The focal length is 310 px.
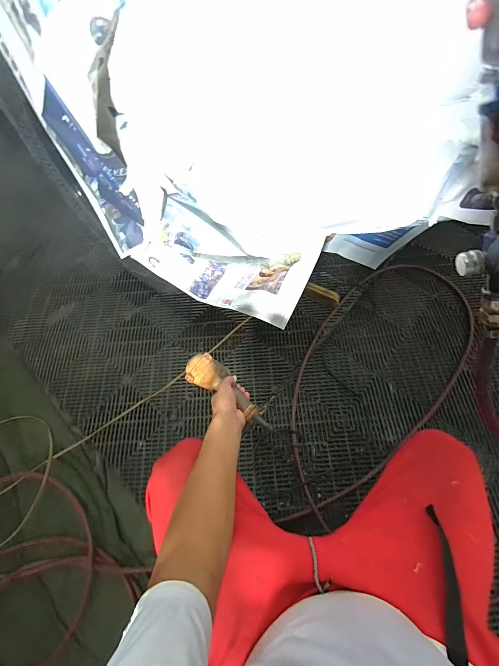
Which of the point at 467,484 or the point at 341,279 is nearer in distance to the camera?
the point at 467,484

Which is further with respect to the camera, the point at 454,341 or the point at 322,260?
the point at 322,260

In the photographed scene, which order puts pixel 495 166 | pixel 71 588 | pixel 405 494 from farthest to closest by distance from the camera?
pixel 71 588 > pixel 405 494 > pixel 495 166

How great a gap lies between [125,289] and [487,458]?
133.4cm

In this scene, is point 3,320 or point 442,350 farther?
point 3,320

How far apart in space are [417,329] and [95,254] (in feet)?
4.360

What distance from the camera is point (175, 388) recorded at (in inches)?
39.94

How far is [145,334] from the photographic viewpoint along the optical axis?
1.123m

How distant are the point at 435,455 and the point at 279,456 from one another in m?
0.451

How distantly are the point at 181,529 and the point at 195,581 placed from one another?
0.208 feet

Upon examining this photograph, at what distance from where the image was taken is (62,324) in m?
1.160

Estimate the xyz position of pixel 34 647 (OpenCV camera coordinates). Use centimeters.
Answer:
(-52.9, 77.4, 75.0)

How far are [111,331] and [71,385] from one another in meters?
0.224

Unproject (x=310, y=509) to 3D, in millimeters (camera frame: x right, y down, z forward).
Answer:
(165, 473, 818)

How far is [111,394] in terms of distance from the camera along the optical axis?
1.015 metres

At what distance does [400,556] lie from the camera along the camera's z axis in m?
0.488

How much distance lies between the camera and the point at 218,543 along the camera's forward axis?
0.417 m

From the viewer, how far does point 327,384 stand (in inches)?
39.58

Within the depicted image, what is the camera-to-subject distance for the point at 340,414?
953 mm

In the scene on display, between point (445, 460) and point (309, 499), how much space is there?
40.9 cm

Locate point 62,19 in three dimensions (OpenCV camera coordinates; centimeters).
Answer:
(-22.8, -38.3, 37.3)

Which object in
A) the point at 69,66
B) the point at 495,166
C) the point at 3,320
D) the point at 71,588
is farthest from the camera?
the point at 3,320

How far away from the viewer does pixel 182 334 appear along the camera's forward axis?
3.646ft
